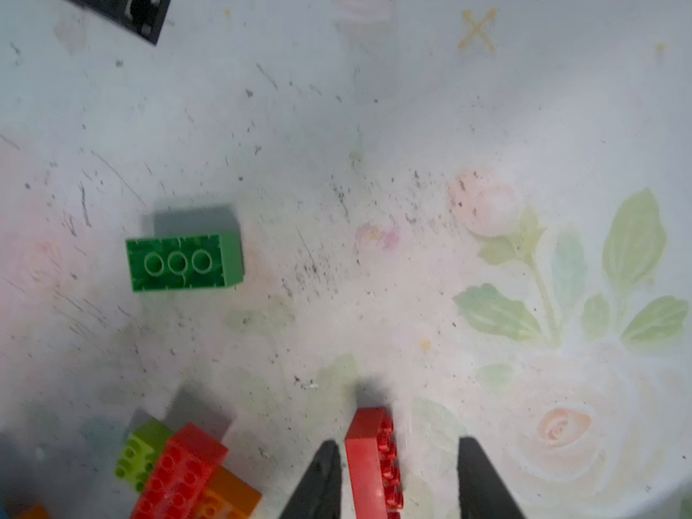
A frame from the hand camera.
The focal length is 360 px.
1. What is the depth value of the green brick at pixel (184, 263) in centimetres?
24.7
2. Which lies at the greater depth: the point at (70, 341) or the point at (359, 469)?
point at (70, 341)
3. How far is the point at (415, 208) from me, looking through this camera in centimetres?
21.7
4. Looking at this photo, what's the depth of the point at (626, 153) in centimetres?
18.1
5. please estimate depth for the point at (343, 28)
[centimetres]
21.5
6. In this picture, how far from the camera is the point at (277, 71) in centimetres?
22.9
